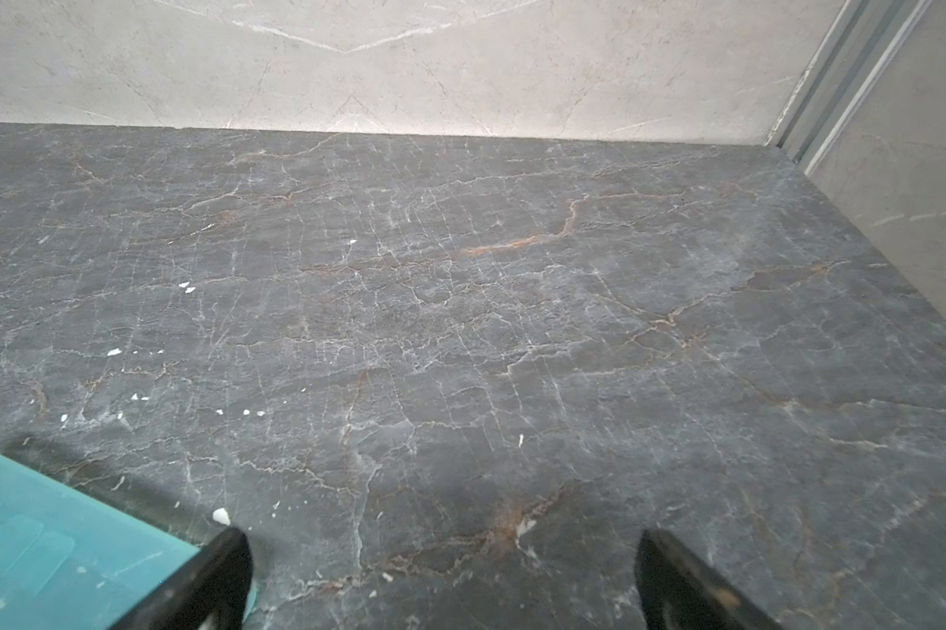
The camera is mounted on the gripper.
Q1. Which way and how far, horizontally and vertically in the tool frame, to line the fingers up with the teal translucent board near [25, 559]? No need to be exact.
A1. Move the gripper 17 cm left and 6 cm down.

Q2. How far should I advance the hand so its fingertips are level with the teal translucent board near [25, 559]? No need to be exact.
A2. Something like 4 cm.

